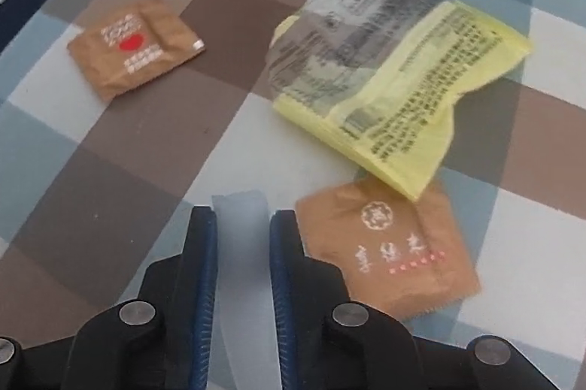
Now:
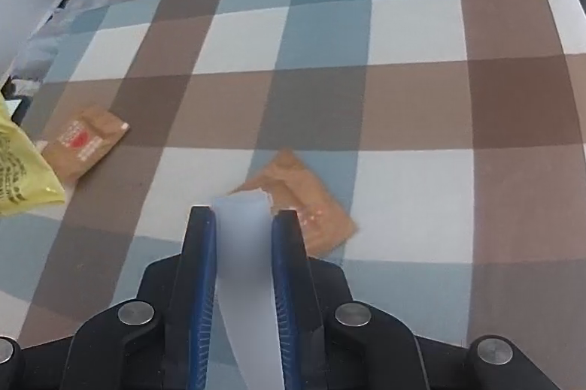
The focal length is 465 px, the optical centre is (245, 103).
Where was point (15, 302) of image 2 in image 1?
out of view
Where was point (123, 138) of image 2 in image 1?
[193, 60]
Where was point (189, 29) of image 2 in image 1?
out of view
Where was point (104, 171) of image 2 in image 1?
[157, 97]
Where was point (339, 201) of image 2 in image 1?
[467, 245]
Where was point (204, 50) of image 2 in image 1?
out of view
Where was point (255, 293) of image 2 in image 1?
moved
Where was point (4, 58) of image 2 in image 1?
out of view
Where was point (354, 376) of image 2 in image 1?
on the gripper
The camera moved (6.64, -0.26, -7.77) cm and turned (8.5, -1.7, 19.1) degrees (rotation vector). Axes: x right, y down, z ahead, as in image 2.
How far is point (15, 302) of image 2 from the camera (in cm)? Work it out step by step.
Match in image 1: out of view, so can't triangulate
Depth by eye ≈ 26.5 cm
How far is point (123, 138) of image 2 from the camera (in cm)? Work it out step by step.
Match in image 1: (193, 60)
Lens distortion: small
Corrected for the turn = (193, 60) rotated by (-8.5, 1.7, -19.1) degrees = (207, 145)
Disparity in x = 207 - 123 = 84 px
Pixels from centre = 207 - 245 = -38 px
Depth = (focal length · move right - pixels from centre · move ahead) / disparity = (465 · 6.64 - (-38) · (-7.77)) / 84 = (3087.6 - 295.26) / 84 = 2792.34 / 84 = 33.2 cm
